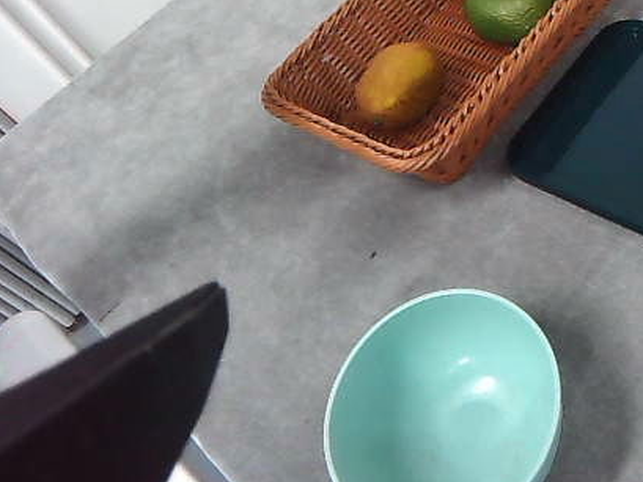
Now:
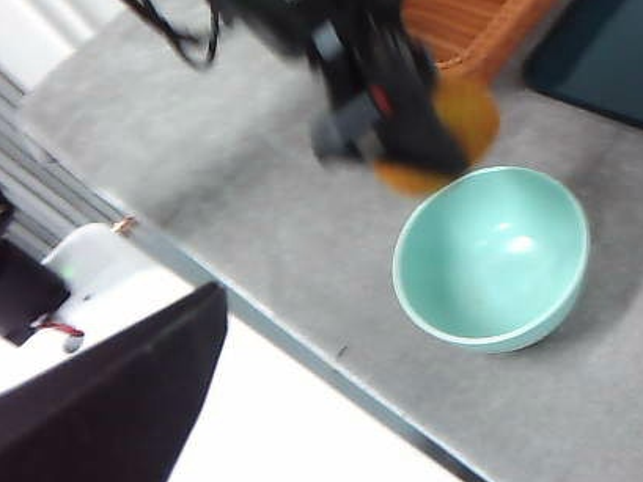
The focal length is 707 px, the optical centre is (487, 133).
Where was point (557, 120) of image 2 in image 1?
[543, 217]
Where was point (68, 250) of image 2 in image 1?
out of view
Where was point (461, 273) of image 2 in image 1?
[415, 417]
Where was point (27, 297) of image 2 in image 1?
out of view
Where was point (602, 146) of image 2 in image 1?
[594, 254]
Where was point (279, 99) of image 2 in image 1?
[239, 174]
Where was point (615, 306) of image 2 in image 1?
[599, 474]
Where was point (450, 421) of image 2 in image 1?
out of view
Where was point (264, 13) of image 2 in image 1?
moved
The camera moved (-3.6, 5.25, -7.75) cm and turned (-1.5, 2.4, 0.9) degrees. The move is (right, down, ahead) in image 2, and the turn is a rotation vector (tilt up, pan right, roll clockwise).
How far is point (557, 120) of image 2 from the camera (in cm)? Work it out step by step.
In image 1: (543, 217)
Lens distortion: small
With the camera's turn undone = (543, 217) rotated by (1.5, -2.4, -0.9) degrees = (514, 197)
Parallax in y = 197 - 120 = 77 px
Pixels from centre = 197 - 133 = 64 px
Depth = (focal length · move down - pixels from centre · move ahead) / parallax = (707 · 5.25 - 64 · (-7.75)) / 77 = (3711.75 - (-496)) / 77 = 4207.75 / 77 = 54.6 cm
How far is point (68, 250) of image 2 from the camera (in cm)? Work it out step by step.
In image 1: out of view, so can't triangulate
Estimated depth ≈ 59.9 cm
